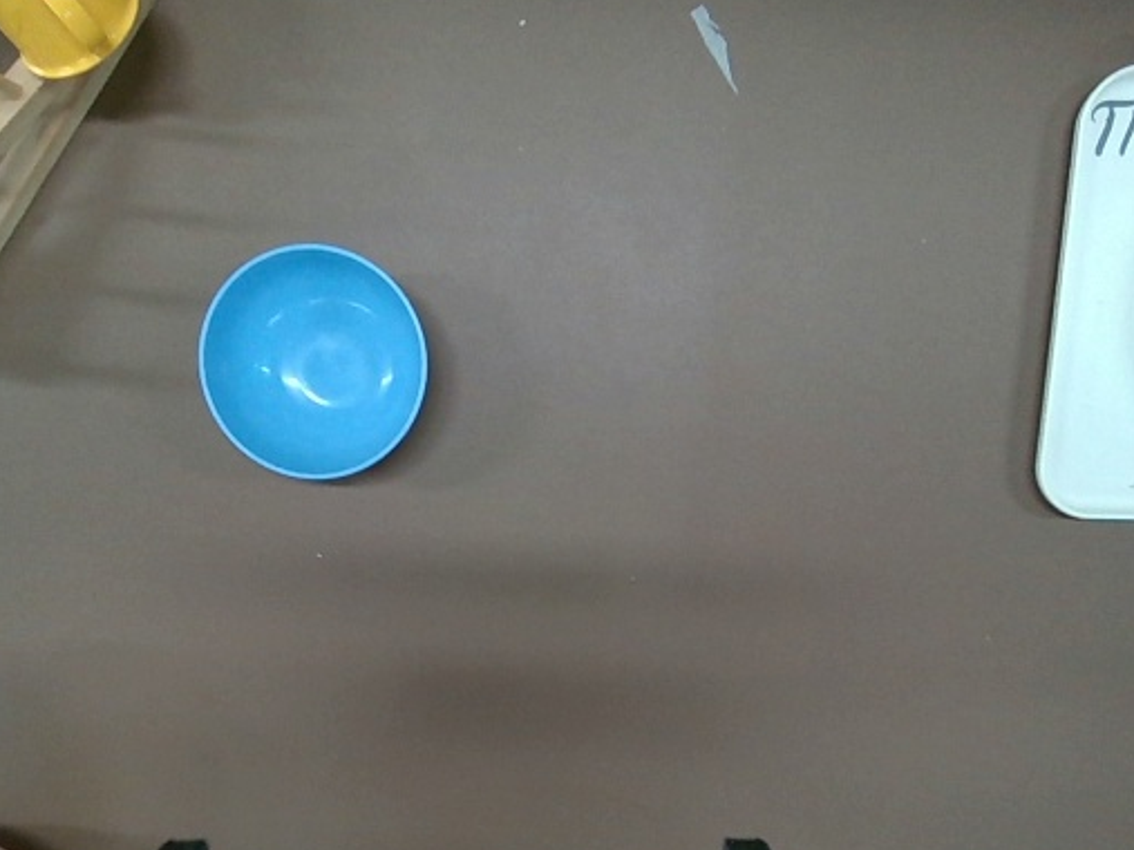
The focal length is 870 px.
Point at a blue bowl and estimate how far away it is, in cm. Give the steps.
Location: (309, 343)
Opposite edges: (313, 244), (313, 477)
Size in pixels = 477 - 244 = 233 px
Physical size: about 13.6 cm
Distance from the camera = focal length * physical size / size in pixels = 870 * 13.6 / 233 = 50.8 cm
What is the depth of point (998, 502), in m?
0.548
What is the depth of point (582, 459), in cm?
55.6
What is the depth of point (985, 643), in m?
0.563
